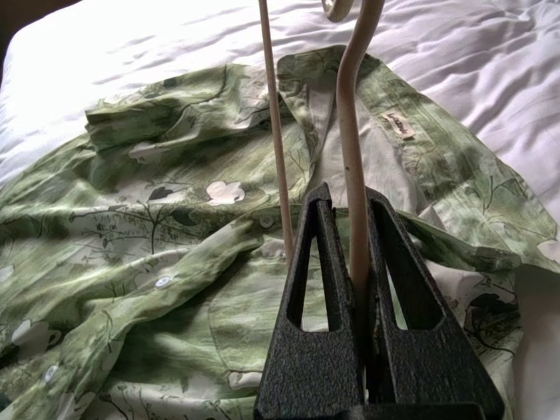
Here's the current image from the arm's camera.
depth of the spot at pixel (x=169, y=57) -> 618 mm
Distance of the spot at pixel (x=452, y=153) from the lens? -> 367 mm
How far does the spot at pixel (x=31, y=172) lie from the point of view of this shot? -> 510 mm
